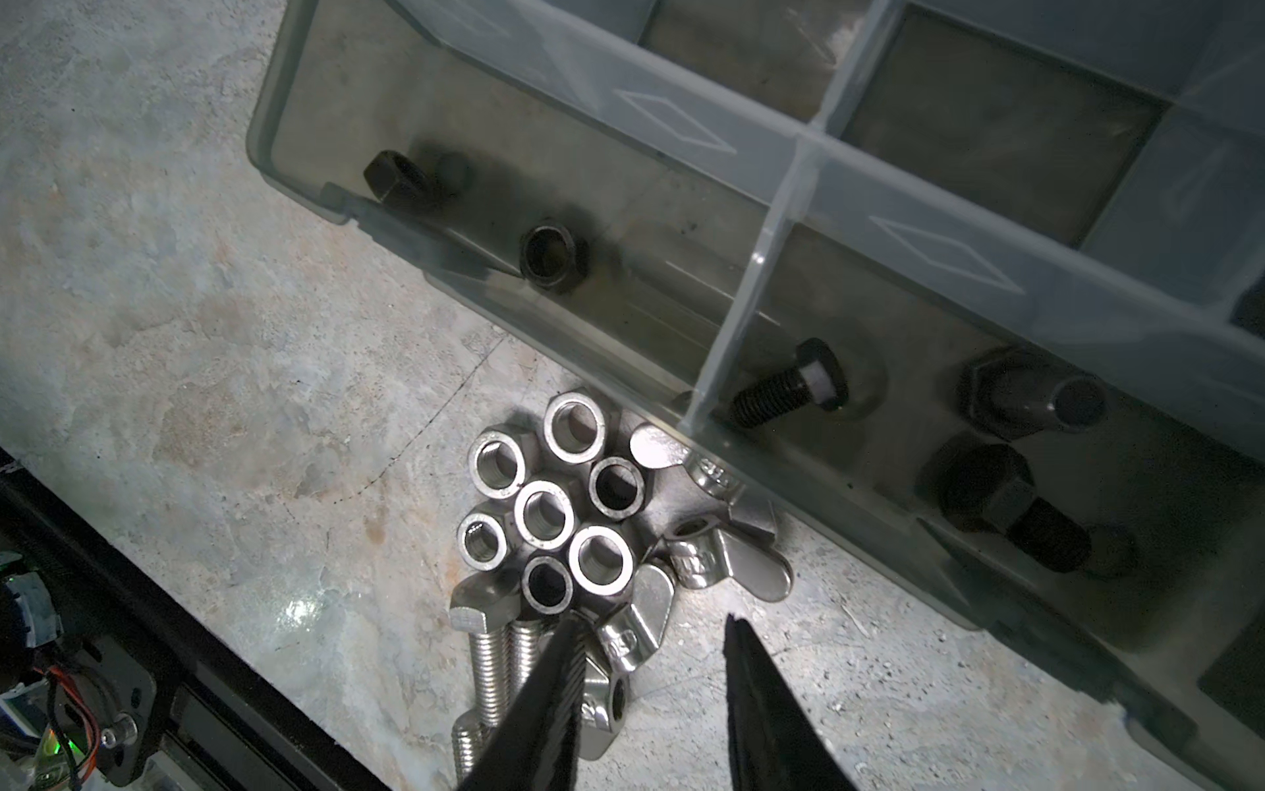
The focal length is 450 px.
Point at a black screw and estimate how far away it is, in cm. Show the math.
Location: (814, 383)
Opposite edges: (753, 427), (837, 361)
Apparent size = sqrt((837 - 753)^2 + (427 - 361)^2) = 107 px
Actual size: about 3.1 cm
Depth = focal length * actual size / apparent size = 450 * 3.1 / 107 = 13.0 cm
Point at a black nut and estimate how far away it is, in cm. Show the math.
Location: (551, 251)
Opposite edges: (522, 237), (582, 279)
Apparent size = sqrt((582 - 522)^2 + (279 - 237)^2) = 73 px
Actual size: about 2.4 cm
Depth = focal length * actual size / apparent size = 450 * 2.4 / 73 = 14.8 cm
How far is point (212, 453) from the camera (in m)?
0.210
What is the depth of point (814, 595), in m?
0.148
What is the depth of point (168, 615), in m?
0.223
